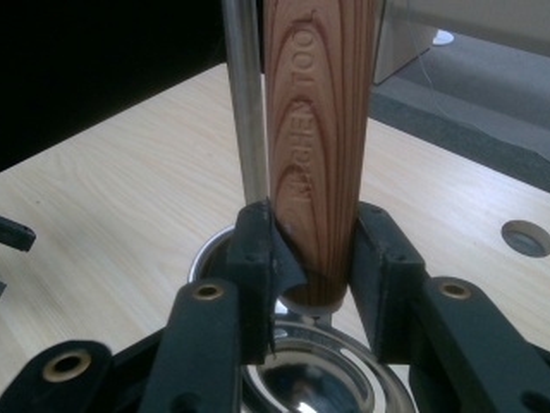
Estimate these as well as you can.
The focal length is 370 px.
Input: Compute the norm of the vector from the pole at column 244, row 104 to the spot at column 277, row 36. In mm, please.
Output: 153 millimetres
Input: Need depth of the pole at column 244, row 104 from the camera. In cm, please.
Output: 22.7 centimetres
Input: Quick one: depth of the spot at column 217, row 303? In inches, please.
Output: 2.6 inches
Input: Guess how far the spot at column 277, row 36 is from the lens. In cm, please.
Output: 7.7 centimetres
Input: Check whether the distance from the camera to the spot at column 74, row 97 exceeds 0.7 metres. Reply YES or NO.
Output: YES
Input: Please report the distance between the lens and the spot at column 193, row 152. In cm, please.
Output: 50.0 centimetres
